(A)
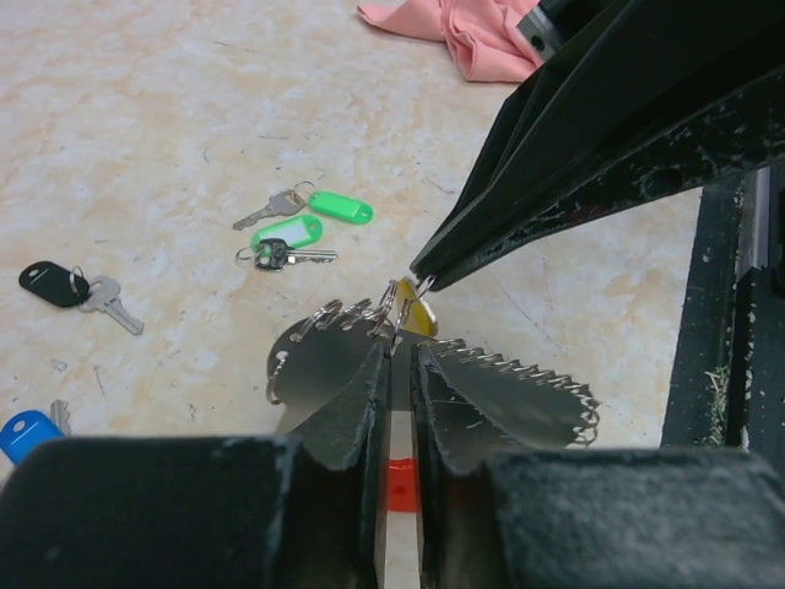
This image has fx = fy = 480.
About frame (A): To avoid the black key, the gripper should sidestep right.
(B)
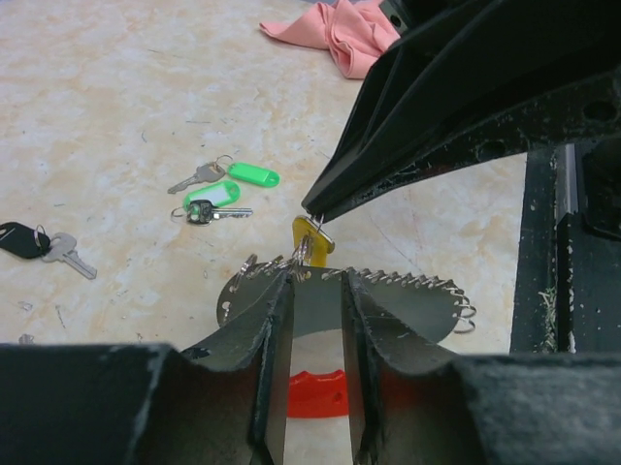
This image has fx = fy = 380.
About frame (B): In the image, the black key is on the left.
